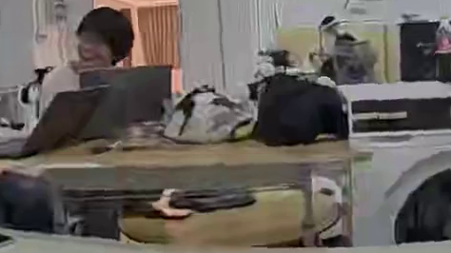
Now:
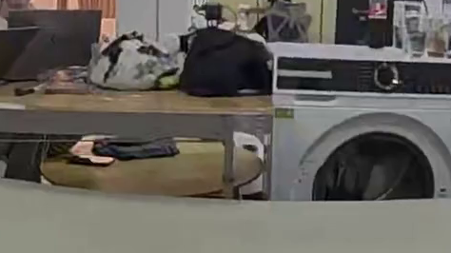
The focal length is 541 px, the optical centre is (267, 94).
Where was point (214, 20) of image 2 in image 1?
[281, 66]
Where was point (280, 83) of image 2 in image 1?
[355, 126]
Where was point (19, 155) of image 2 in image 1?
[97, 212]
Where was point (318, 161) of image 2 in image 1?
[398, 202]
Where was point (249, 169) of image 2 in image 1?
[328, 214]
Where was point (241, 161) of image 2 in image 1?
[320, 206]
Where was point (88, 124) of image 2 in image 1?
[166, 178]
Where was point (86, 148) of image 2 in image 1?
[163, 202]
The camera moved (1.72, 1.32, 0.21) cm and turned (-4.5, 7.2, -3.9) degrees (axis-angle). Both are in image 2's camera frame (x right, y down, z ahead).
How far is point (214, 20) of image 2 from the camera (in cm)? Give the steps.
In image 1: (281, 66)
Lens distortion: small
Without the rotation = (281, 66) rotated by (4.5, -7.2, 3.9) degrees = (216, 22)
Disparity in x = 216 - 214 = 2 px, too small to triangulate
Depth by eye ≈ 268.8 cm
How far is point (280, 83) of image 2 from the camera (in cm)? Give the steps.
In image 1: (355, 126)
Lens distortion: small
Without the rotation = (355, 126) rotated by (4.5, -7.2, 3.9) degrees = (285, 87)
Disparity in x = 285 - 280 = 5 px, too small to triangulate
Depth by eye ≈ 139.8 cm
